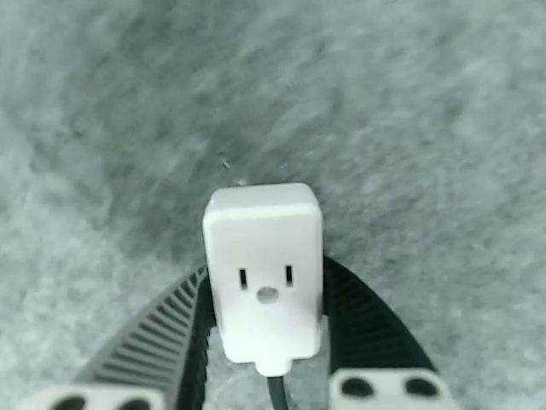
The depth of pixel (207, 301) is 110 millimetres.
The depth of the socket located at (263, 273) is 105 millimetres.
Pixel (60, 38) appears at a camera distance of 95 millimetres.
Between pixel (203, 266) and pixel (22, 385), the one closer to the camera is pixel (203, 266).
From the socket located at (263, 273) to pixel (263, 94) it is 48 millimetres.
